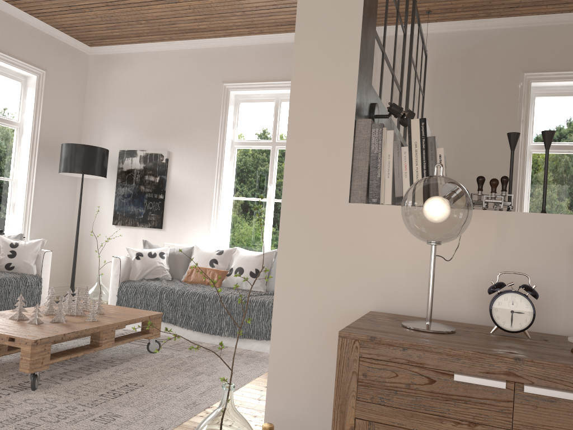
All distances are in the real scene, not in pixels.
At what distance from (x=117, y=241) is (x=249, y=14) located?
3.01 m

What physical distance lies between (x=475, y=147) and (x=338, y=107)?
3411 millimetres

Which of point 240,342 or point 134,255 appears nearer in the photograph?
point 240,342

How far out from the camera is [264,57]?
5427 millimetres

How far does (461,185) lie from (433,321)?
1.33ft

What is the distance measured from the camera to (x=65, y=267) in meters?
6.11

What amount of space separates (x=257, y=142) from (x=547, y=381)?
15.8ft

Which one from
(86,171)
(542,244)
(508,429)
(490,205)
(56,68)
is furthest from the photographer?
(56,68)

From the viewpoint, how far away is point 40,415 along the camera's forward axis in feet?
7.81

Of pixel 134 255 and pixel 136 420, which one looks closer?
pixel 136 420

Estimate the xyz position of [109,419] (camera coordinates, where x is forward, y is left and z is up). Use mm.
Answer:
(2407, 859, -989)

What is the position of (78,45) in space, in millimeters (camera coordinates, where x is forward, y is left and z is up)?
(6040, 2537, 2060)

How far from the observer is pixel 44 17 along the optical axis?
211 inches

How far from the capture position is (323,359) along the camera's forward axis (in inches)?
62.2

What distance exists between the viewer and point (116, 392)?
2.78 metres

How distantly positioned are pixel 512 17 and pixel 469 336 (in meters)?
4.23

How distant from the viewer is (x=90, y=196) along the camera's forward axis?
6.13 m

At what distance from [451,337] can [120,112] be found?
18.5 ft

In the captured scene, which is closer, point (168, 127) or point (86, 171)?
point (86, 171)

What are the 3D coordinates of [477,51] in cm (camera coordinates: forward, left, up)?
(467, -179, 153)

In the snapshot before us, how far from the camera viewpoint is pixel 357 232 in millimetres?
1568

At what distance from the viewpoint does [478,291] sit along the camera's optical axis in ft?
4.71

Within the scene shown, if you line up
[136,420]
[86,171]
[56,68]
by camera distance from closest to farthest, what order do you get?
[136,420]
[86,171]
[56,68]
